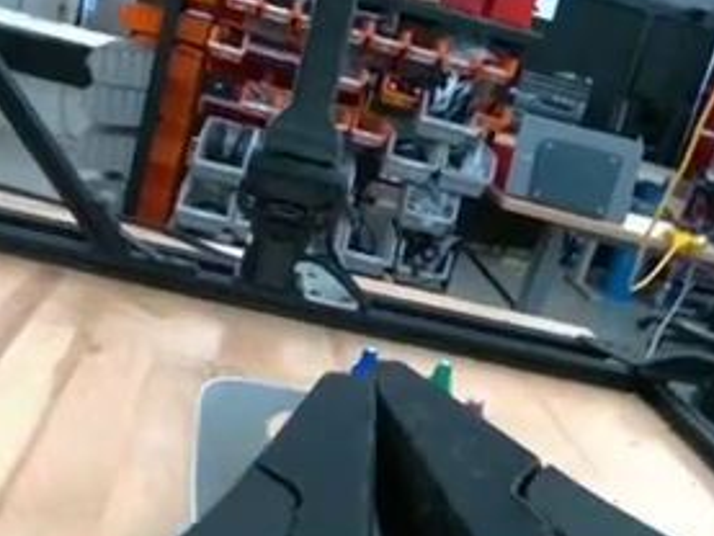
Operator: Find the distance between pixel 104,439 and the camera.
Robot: 0.47 m
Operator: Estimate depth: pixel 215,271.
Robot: 0.79 m
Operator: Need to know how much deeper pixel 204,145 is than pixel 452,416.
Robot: 2.47 m
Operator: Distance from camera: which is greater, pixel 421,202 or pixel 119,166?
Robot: Pixel 119,166
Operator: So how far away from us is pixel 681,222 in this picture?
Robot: 2.46 m
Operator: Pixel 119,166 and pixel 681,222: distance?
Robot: 1.75 m
